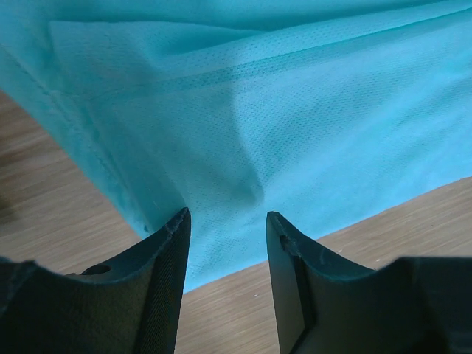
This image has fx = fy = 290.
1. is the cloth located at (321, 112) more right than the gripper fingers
Yep.
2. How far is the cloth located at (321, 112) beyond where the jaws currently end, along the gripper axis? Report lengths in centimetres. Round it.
Around 4 cm forward.
